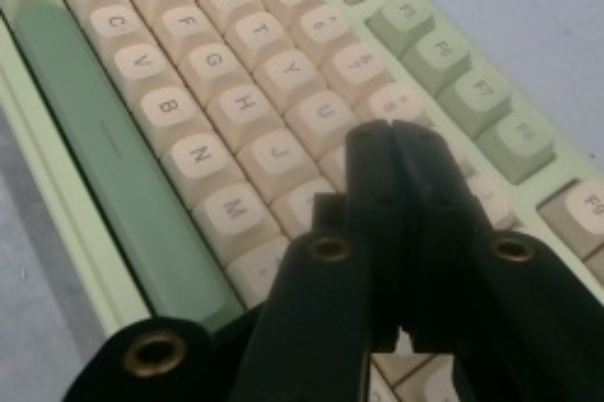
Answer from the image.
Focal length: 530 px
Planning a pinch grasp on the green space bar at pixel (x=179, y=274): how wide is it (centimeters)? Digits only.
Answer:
1.7
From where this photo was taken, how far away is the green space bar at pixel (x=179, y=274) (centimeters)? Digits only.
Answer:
12.6
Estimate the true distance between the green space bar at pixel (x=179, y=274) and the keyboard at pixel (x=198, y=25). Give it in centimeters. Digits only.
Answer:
8.2
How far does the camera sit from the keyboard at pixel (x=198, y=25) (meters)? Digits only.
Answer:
0.168
